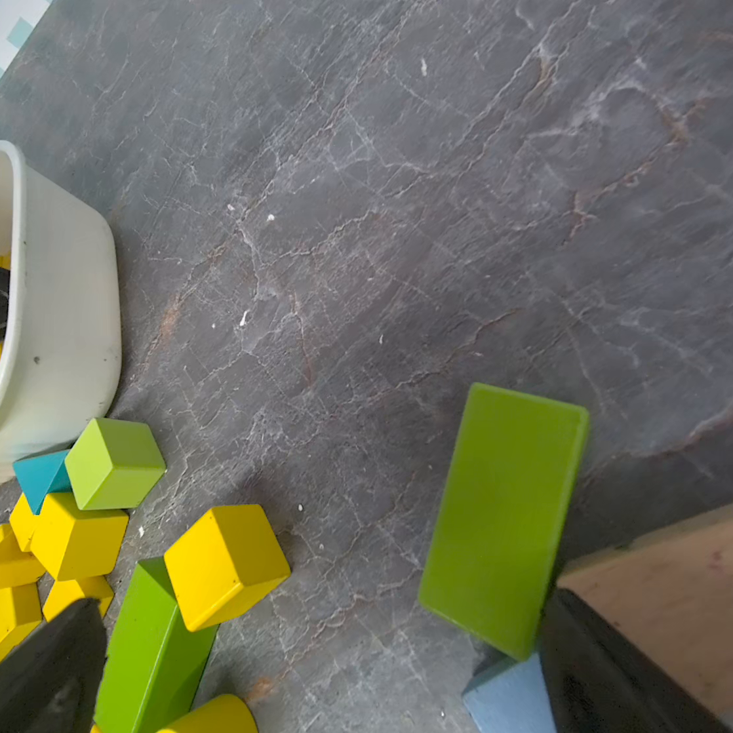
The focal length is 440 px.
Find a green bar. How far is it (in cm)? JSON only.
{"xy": [151, 654], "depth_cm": 16.6}
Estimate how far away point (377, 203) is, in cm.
18.2
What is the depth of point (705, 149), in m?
0.126
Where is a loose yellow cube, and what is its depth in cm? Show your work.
Location: (225, 566)
Opposite edges: (173, 586), (276, 539)
Size in pixels = sqrt((276 - 173)^2 + (586 - 539)^2) = 113 px
True size: about 4.1 cm
Distance from the camera = focal length * true size / size in pixels = 440 * 4.1 / 113 = 16.0 cm
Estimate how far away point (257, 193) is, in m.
0.221
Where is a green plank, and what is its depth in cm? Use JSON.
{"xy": [504, 518], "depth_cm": 10.9}
